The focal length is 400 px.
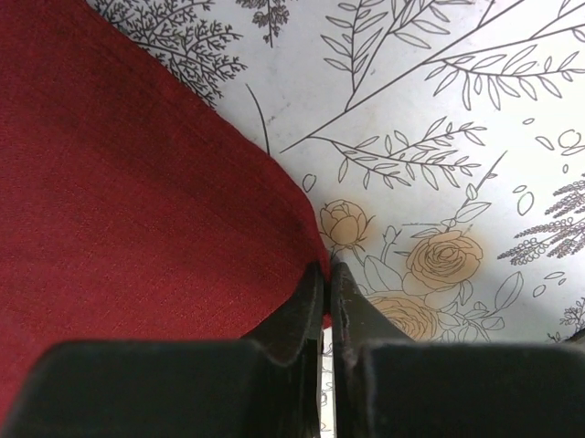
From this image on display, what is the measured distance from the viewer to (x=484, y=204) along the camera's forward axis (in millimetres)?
124

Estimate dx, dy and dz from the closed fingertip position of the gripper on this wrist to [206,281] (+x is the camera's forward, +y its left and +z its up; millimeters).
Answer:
(13, 48, -5)

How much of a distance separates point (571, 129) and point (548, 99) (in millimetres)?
12

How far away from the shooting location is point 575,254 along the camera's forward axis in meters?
0.13

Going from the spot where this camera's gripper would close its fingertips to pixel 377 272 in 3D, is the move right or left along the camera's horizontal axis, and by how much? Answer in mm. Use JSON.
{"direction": "right", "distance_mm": 19}

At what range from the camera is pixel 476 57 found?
0.326 feet

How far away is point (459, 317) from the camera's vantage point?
15.5cm

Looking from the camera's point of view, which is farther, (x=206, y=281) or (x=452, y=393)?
(x=206, y=281)

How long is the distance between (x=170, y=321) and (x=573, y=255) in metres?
0.16

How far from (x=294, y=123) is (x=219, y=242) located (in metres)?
0.06

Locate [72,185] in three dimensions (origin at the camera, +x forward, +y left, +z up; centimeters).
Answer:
(14.2, 7.4, 1.1)

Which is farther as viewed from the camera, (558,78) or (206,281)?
(206,281)

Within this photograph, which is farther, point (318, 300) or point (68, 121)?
point (68, 121)

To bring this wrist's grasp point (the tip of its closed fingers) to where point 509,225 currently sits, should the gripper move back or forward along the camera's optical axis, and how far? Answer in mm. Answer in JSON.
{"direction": "back", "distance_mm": 22}

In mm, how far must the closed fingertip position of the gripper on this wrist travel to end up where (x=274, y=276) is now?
21

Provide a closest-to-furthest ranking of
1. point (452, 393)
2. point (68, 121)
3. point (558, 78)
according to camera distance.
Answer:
point (452, 393) → point (558, 78) → point (68, 121)

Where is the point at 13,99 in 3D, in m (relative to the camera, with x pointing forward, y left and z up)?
(0.126, 0.083, 0.036)

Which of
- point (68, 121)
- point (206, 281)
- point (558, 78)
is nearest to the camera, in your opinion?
point (558, 78)

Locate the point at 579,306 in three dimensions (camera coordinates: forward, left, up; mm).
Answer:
(142, -112, -34)

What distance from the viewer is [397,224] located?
0.13m

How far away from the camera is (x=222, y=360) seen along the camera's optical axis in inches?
1.32

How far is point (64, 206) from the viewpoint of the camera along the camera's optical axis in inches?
5.81

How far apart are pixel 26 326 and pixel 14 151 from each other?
9.9 cm

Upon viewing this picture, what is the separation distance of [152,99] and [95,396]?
103 mm

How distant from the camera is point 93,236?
154 millimetres

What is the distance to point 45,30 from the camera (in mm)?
112

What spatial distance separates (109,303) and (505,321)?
167 mm
